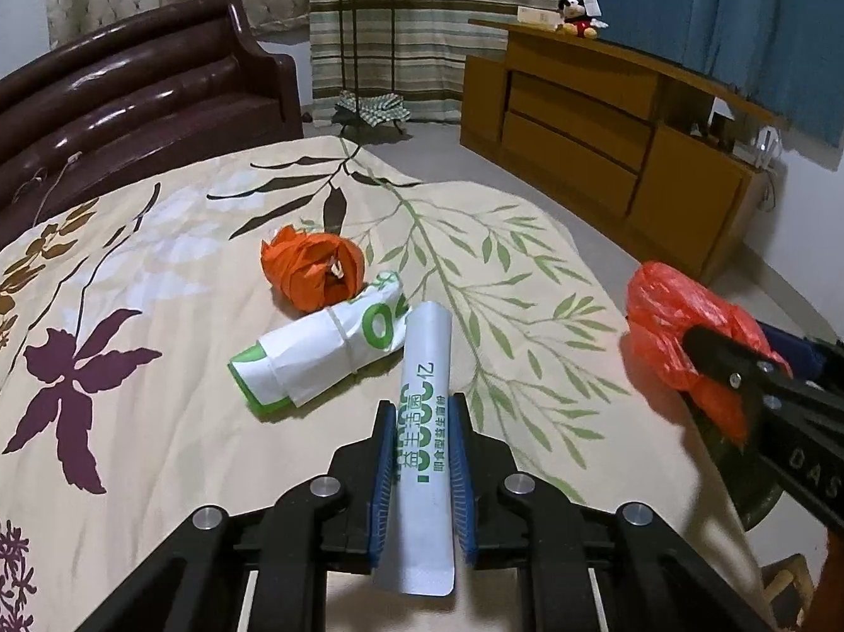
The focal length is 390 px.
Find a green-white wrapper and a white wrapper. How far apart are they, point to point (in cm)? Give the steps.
Green-white wrapper: at (294, 363), depth ≈ 14.6 cm
White wrapper: at (416, 564), depth ≈ 8.5 cm
Offset in the image plane ≈ 6.7 cm
Depth offset = 14.6 - 8.5 = 6.1 cm
Total distance = √(offset in the image plane² + depth offset²) = √(6.7² + 6.1²) = 9.1 cm
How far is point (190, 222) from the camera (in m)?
0.280
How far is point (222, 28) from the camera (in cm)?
145.3
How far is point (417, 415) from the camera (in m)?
0.112
